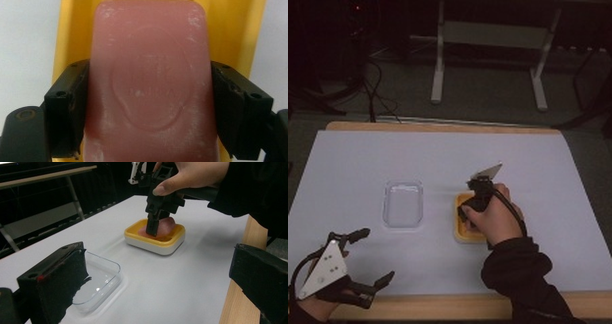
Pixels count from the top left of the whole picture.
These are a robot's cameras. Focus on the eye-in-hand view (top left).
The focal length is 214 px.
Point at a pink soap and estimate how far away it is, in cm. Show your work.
Pixel: (152, 91)
Endpoints: (89, 87), (212, 90)
Apparent size = √((212 − 89)² + (90 − 87)²) = 123 px
Physical size ≈ 4.9 cm
Depth = focal length × physical size ÷ apparent size = 214 × 4.9 ÷ 123 = 8.5 cm
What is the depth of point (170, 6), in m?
0.087
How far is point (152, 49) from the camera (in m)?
0.085
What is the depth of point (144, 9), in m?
0.087
